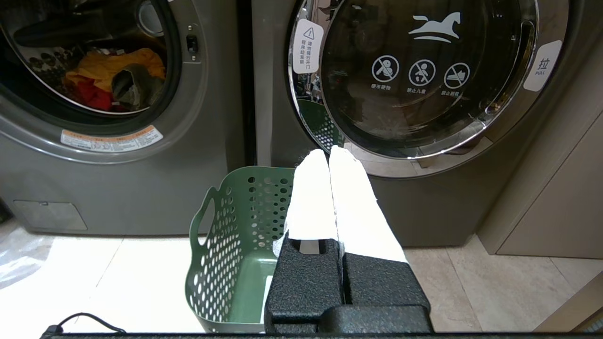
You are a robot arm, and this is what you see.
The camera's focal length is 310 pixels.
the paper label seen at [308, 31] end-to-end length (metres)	0.093
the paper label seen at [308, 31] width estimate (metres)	0.050
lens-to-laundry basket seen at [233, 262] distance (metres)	0.775
